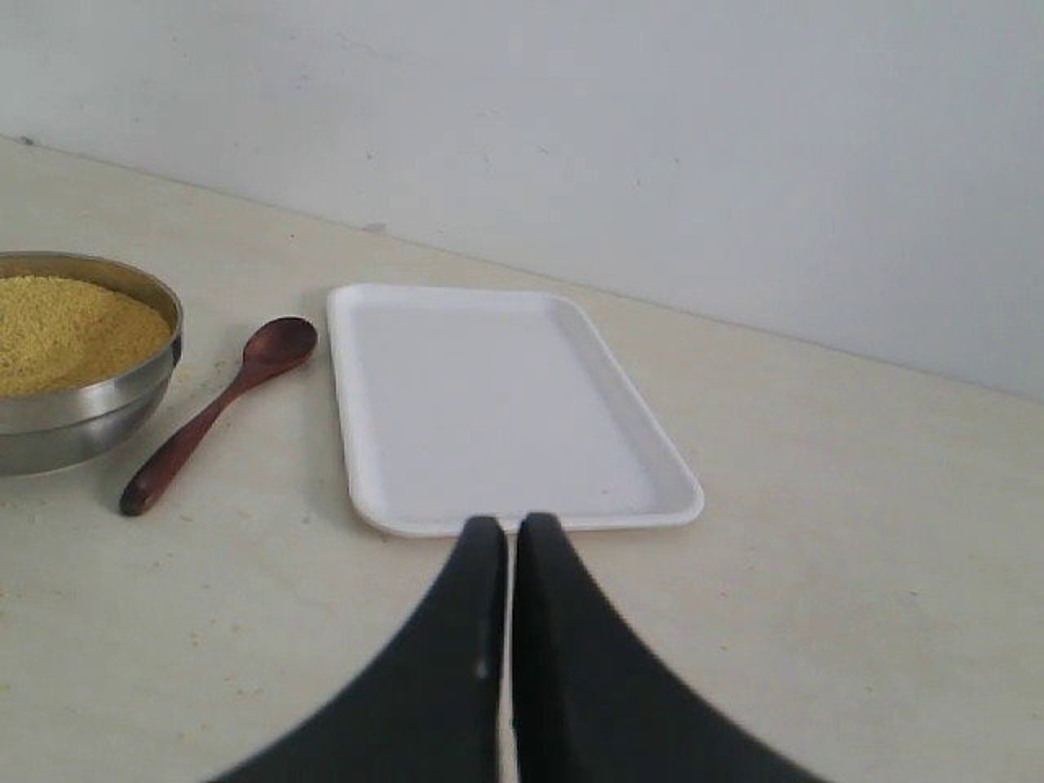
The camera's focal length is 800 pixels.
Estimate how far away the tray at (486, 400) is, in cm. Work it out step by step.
Actual span ~ 20.0 cm
Edge pixels: (340, 412), (642, 400)
Span in pixels = sqrt((642 - 340)**2 + (412 - 400)**2) = 302 px
Depth = focal length * actual span / span in pixels = 800 * 20.0 / 302 = 53.0 cm
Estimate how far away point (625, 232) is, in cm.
67.0
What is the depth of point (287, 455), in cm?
43.2
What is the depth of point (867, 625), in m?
0.408
